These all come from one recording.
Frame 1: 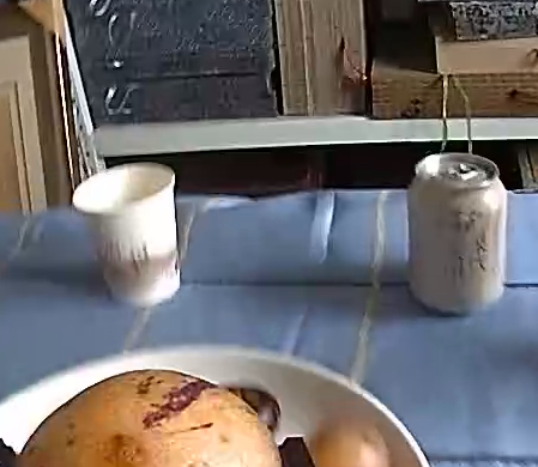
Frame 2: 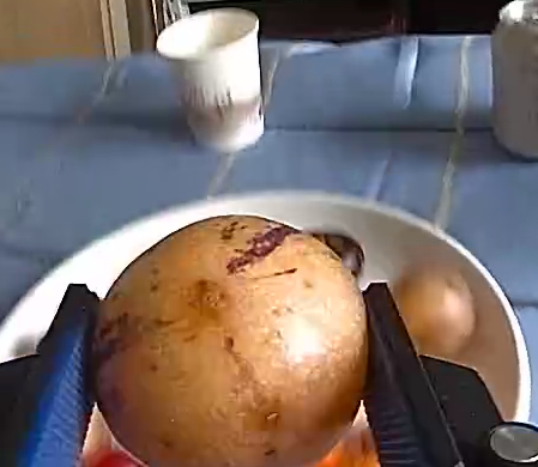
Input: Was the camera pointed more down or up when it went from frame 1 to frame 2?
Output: down
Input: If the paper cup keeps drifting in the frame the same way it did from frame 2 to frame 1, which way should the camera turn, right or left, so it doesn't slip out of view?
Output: left
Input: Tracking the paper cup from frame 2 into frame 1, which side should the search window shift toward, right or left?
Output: left
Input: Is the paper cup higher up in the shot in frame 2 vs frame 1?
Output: yes
